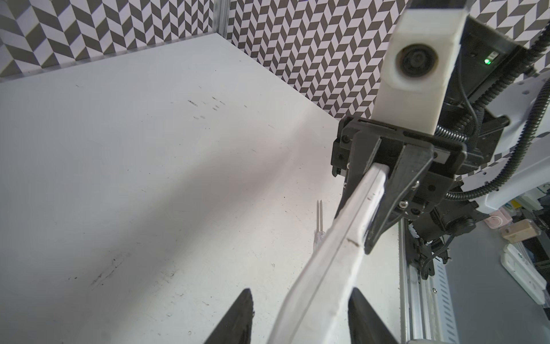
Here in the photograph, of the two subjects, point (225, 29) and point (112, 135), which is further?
point (225, 29)

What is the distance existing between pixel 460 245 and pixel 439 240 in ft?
0.443

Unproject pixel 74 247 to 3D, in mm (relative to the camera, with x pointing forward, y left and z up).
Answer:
(214, 246, -61)

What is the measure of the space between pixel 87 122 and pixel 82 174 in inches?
3.56

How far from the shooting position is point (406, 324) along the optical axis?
1.110 feet

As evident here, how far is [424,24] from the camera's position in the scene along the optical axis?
3.73 inches

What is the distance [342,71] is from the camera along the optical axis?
0.609 m

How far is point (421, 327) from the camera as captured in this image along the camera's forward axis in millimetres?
350

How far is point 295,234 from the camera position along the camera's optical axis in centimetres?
34.2

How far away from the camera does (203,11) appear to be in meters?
0.538

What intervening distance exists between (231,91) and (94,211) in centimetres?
35.6

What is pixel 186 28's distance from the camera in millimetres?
514

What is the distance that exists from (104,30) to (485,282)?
3.272 ft

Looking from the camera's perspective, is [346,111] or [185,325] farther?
[346,111]

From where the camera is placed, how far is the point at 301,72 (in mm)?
648

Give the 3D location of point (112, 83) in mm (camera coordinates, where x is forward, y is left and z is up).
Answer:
(343, 327, 173)

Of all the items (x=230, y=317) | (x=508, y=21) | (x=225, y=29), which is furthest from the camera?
(x=225, y=29)
